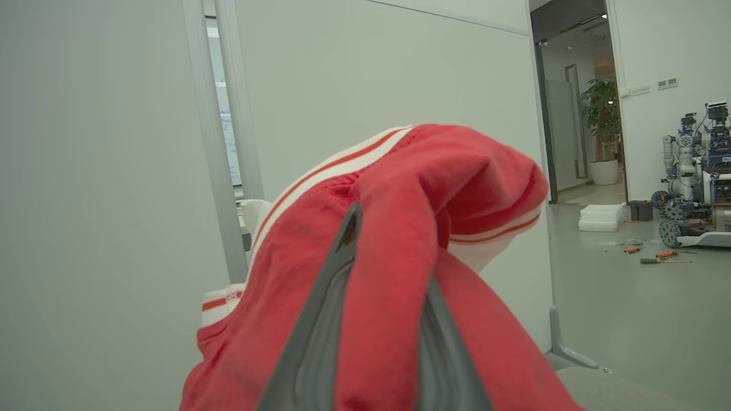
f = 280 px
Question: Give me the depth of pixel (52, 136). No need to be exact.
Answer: 40 cm

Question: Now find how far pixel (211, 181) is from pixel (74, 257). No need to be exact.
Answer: 23 cm

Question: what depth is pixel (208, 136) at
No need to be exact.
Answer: 49 cm

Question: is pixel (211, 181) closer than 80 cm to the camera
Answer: Yes

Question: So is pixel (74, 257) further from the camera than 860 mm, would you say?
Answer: No

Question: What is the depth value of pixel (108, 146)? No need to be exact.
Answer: 43 cm

